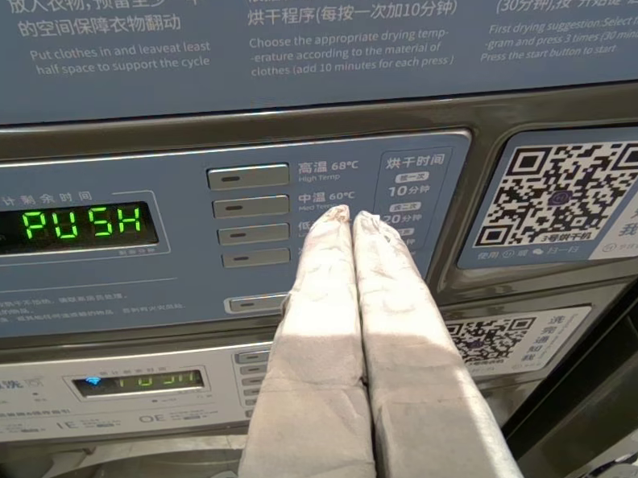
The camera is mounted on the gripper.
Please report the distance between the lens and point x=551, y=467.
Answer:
about 63.7 cm
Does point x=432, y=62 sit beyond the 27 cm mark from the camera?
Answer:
no
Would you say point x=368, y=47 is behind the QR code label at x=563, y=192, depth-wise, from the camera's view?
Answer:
no
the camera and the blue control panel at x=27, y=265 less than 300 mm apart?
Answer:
yes
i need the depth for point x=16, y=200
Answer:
about 17.8 cm
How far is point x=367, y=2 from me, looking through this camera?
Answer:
about 14.8 cm
